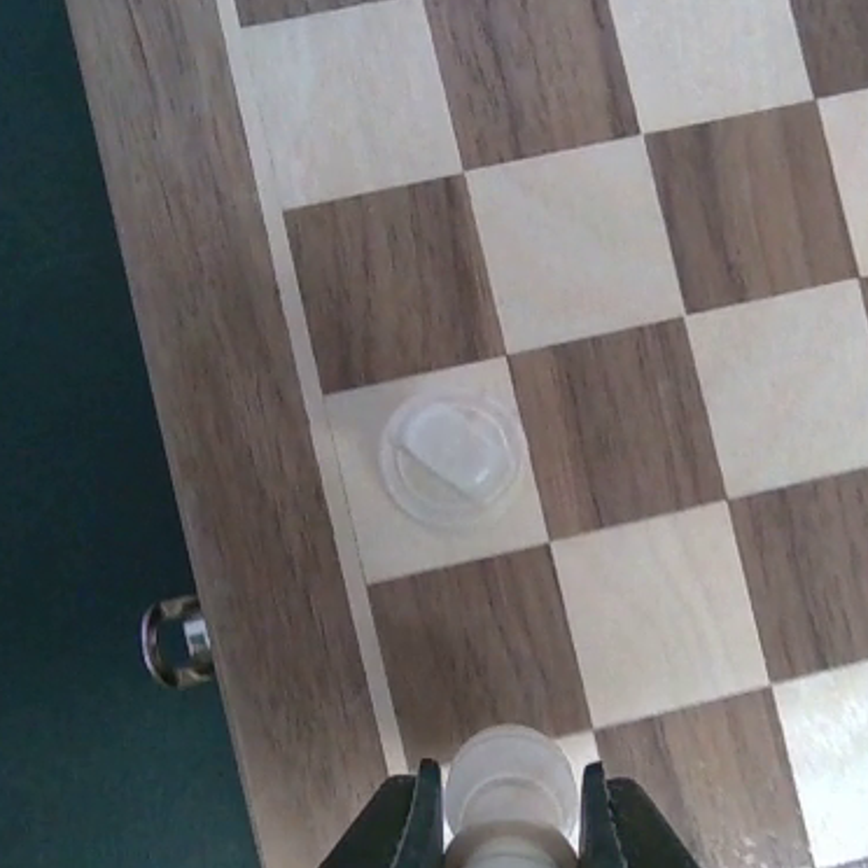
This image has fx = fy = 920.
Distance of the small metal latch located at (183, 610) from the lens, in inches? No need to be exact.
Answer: 6in
